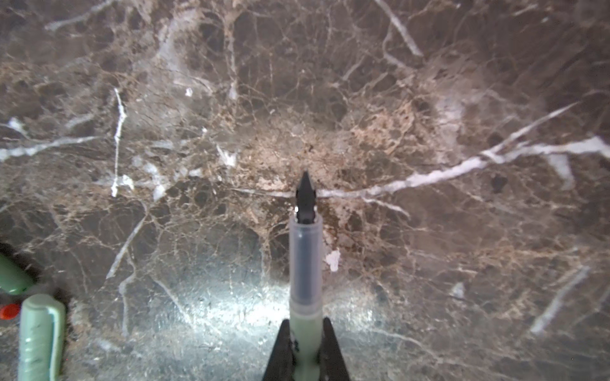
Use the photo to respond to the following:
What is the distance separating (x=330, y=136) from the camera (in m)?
0.11

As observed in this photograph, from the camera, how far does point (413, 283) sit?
0.382ft

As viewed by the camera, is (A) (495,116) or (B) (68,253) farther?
(B) (68,253)

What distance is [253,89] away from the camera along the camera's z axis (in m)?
0.11

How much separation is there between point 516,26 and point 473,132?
0.05 metres

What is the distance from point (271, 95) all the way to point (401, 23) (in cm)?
7.2

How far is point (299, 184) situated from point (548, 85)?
0.426 ft

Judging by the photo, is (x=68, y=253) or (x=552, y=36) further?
(x=68, y=253)

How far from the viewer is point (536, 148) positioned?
107 millimetres

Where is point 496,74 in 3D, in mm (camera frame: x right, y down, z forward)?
(95, -53, 105)

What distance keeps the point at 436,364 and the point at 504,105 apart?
0.438 ft

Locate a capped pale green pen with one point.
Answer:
(41, 336)

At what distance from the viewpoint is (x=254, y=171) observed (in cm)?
11.6

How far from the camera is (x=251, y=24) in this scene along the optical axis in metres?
0.11

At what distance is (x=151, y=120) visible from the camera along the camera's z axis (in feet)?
0.38

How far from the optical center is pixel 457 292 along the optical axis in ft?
0.38

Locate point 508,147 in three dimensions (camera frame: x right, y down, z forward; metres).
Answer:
(0.104, -0.020, 0.107)
